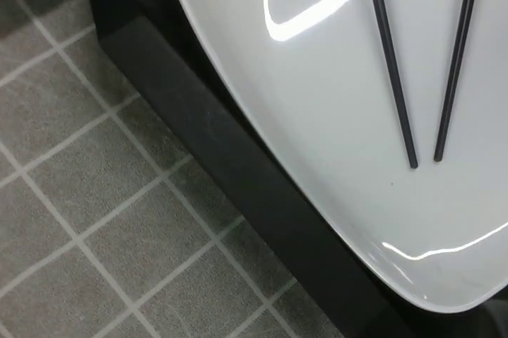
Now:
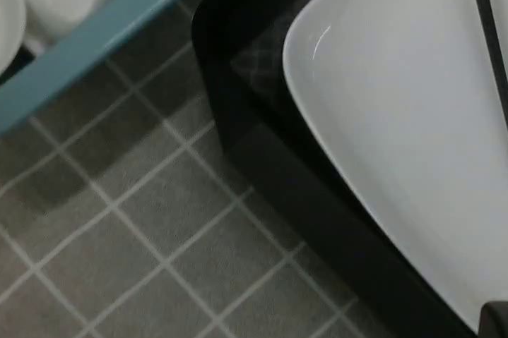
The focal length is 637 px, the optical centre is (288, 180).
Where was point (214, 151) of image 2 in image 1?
[89, 57]
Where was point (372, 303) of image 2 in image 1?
[251, 215]
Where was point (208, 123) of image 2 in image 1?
[86, 28]
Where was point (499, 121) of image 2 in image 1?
[383, 61]
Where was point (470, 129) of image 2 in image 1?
[356, 65]
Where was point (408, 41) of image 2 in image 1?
out of view
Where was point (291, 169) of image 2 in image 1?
[172, 70]
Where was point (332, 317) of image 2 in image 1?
[207, 244]
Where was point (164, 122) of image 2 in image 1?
[36, 21]
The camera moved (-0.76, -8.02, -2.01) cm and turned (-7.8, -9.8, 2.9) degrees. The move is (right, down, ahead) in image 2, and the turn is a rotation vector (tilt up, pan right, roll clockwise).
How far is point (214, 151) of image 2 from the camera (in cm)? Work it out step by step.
Match in image 1: (89, 57)
Lens distortion: small
Corrected for the turn = (89, 57) rotated by (7.8, 9.8, -2.9) degrees = (191, -22)
Shift in y = -22 - 151 = -173 px
Pixels from centre = -22 - 180 = -202 px
Depth = (focal length * move down - pixels from centre * move ahead) / shift = (637 * (-8.02) - (-202) * (-2.01)) / (-173) = (-5108.74 - 406.02) / (-173) = -5514.76 / (-173) = 31.9 cm
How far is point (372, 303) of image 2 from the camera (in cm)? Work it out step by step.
Match in image 1: (251, 215)
Lens distortion: small
Corrected for the turn = (251, 215) rotated by (7.8, 9.8, -2.9) degrees = (360, 127)
Shift in y = 127 - 303 = -176 px
Pixels from centre = 127 - 180 = -53 px
Depth = (focal length * move down - pixels from centre * move ahead) / shift = (637 * (-8.02) - (-53) * (-2.01)) / (-176) = (-5108.74 - 106.53) / (-176) = -5215.27 / (-176) = 29.6 cm
